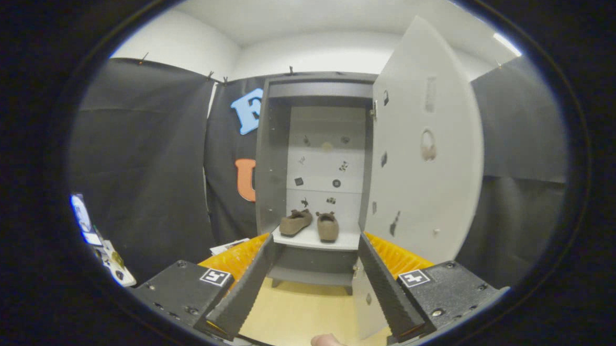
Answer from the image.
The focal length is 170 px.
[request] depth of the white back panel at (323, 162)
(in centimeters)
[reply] I'd say 74 centimeters.
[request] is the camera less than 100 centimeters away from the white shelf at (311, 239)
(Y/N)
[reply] Y
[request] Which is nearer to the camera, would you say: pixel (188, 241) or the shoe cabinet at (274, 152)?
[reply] Pretty sure it's the shoe cabinet at (274, 152).
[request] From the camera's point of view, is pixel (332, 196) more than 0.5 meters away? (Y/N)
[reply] Y
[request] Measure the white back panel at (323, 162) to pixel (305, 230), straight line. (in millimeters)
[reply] My estimate is 340 millimeters.
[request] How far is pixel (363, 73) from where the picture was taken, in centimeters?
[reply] Close to 88 centimeters.
